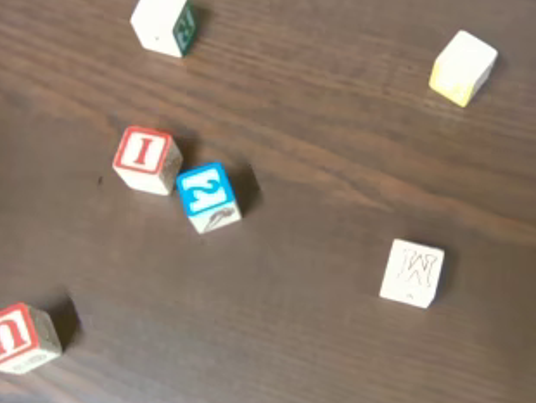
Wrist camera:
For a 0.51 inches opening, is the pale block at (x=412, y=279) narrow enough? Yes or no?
No

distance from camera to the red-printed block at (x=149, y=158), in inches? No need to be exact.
14 inches

